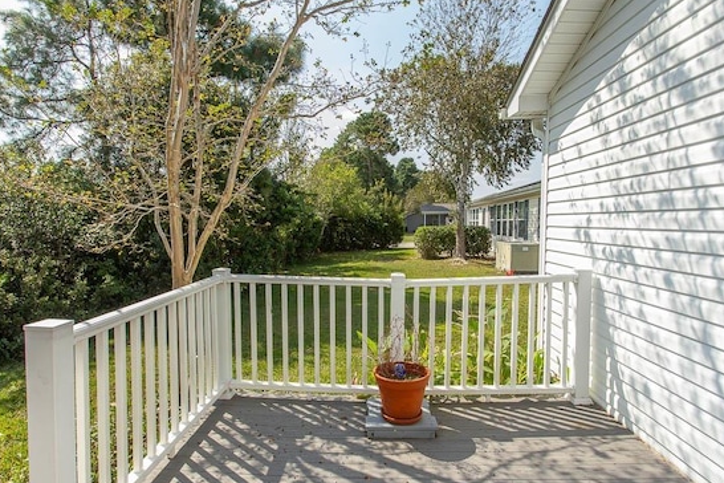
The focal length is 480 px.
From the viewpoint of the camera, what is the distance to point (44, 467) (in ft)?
5.55

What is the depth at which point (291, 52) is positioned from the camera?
541cm

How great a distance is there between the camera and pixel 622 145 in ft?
10.6

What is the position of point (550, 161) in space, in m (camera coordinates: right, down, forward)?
(1.78, -0.75, 4.56)

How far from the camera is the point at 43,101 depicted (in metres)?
3.88

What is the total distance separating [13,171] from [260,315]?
13.1ft

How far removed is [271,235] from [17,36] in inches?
172

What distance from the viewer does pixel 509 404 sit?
3.58 meters

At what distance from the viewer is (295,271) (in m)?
12.6

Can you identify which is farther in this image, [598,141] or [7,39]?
[7,39]

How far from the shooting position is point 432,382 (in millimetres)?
3624

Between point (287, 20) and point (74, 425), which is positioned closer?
point (74, 425)

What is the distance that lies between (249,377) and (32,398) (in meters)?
2.87

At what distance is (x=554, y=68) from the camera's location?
4237mm

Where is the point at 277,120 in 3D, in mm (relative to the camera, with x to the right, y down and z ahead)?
(-768, -1103, 4412)

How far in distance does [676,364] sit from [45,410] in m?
3.02

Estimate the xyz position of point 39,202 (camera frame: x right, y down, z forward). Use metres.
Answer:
(-4.22, -0.51, 6.27)

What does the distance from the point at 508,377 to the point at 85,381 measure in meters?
3.32

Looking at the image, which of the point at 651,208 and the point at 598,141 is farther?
the point at 598,141

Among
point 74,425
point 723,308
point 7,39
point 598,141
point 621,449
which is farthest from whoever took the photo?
point 7,39

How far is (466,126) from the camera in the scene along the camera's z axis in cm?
1395

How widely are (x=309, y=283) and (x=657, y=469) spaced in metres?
2.47

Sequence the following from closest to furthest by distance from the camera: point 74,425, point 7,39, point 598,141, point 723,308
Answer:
point 74,425 → point 723,308 → point 598,141 → point 7,39
